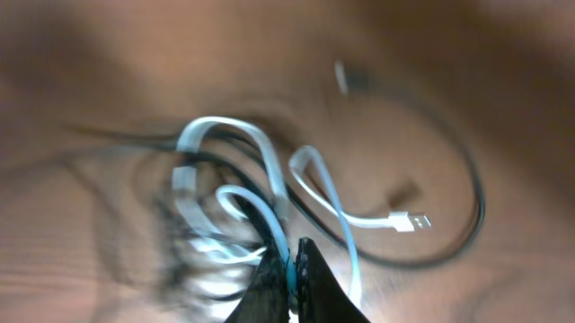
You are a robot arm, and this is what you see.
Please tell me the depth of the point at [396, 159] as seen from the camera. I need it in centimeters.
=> 23.3 cm
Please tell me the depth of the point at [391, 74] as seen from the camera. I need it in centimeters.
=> 23.3 cm
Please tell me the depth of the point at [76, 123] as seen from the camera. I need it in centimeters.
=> 25.2 cm
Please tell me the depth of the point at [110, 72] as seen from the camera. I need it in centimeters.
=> 25.0 cm
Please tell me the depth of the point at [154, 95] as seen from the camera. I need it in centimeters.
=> 24.7 cm
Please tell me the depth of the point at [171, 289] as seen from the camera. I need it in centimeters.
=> 24.6 cm
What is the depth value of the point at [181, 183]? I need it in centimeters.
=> 24.6 cm
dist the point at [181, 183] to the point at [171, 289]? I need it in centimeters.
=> 9.1 cm
